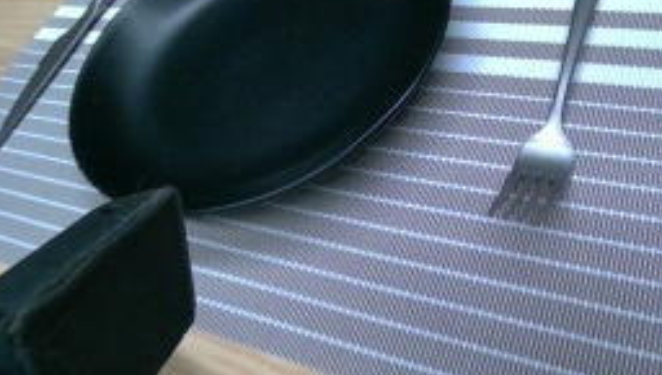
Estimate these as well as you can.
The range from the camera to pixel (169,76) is 0.338 m.
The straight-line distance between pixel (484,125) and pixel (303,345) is 0.121 m.
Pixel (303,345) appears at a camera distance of 0.226 m.
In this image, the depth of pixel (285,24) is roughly 0.323 m.
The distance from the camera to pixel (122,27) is 0.351 m.
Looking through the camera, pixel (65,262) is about 0.072 m away.
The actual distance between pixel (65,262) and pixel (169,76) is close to 0.282 m.
